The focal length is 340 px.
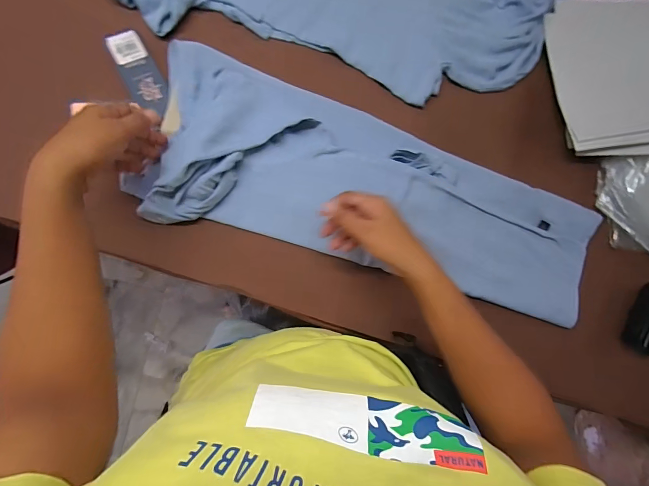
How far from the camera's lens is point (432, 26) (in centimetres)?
50.8

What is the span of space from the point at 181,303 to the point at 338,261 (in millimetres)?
1012

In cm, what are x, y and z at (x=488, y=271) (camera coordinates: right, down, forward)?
(24.7, 4.4, 50.2)

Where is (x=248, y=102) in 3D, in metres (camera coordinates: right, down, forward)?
(-0.093, -0.172, 0.441)

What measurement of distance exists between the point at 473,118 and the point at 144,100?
19.17 inches

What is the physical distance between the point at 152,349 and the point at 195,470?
1255 millimetres

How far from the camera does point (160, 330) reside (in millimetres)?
1273

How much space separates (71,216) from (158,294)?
3.393 feet

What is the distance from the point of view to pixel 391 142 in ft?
1.545

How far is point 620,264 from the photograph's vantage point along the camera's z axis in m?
0.519

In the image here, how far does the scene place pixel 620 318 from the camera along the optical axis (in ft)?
1.706

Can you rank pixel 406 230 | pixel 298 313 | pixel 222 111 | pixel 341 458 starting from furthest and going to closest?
1. pixel 298 313
2. pixel 222 111
3. pixel 406 230
4. pixel 341 458

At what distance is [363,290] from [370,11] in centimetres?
39.6

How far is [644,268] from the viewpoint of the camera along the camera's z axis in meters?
0.519

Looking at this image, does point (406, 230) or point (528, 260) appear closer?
point (406, 230)

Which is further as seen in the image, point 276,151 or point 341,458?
point 276,151

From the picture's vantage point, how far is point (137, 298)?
1281mm

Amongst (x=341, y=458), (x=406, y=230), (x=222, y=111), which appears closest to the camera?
(x=341, y=458)

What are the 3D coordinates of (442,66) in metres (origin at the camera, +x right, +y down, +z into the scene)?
(0.169, -0.251, 0.498)

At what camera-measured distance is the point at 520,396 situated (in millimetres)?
303

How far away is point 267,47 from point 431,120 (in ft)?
0.938

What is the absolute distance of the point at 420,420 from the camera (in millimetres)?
227

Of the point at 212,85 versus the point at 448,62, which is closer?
the point at 212,85
